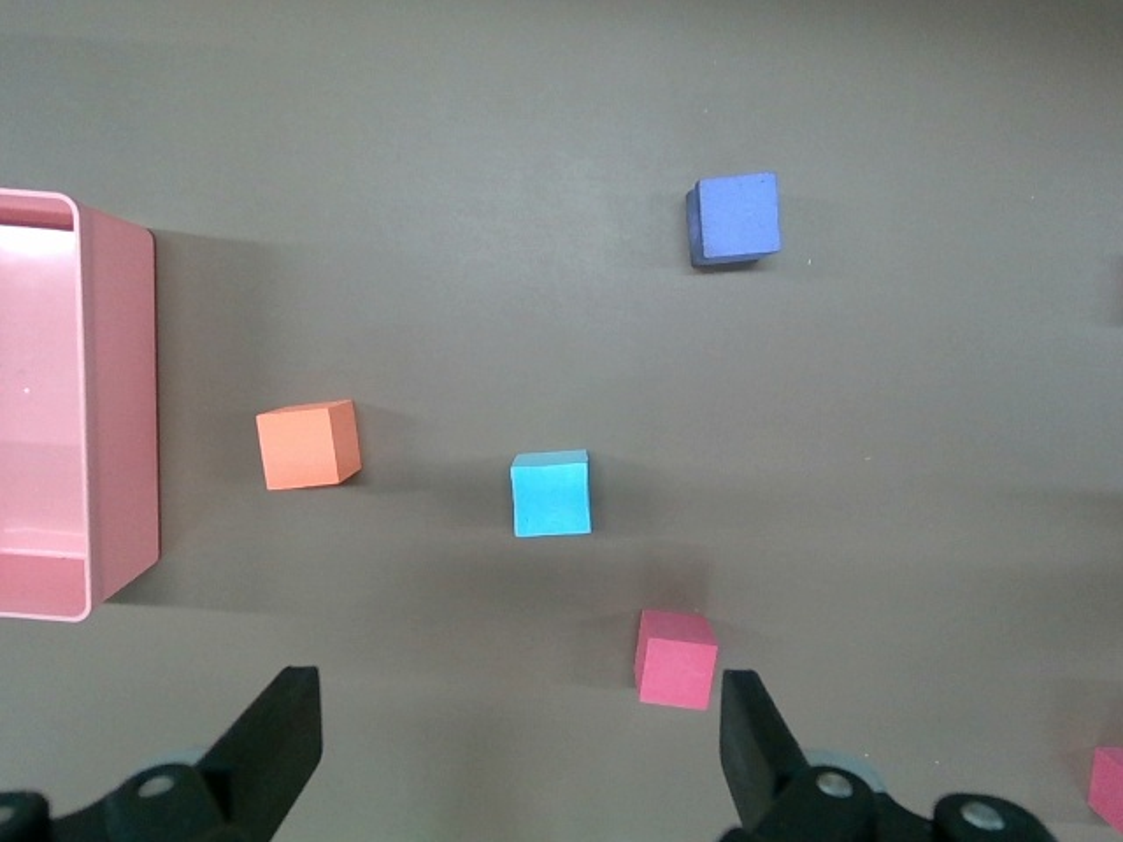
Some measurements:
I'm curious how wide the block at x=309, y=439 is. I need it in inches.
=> approx. 3.0 inches
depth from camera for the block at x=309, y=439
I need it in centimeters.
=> approx. 54.4 centimeters
